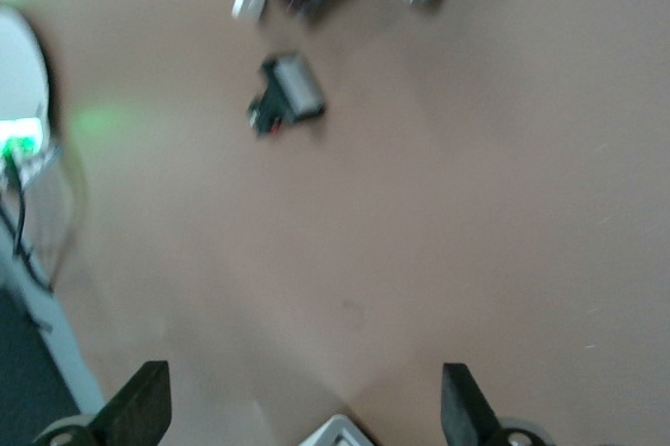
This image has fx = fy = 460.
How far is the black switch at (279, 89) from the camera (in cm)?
33.0
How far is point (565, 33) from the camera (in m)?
0.256
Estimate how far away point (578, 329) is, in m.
0.296
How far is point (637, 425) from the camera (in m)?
0.293
